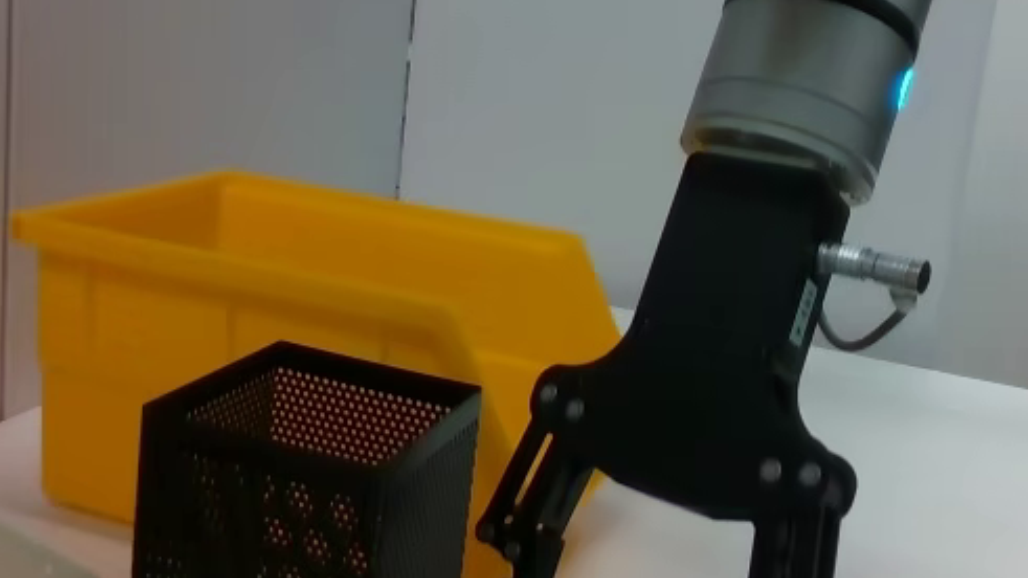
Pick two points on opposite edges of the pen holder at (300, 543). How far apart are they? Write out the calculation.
Real size ≈ 9.5 cm
Edge pixels: (135, 519), (463, 542)
Size in the image = √((463 - 135)² + (542 - 519)²) = 329 px
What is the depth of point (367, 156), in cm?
89.5
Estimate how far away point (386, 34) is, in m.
0.89
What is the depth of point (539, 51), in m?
0.91
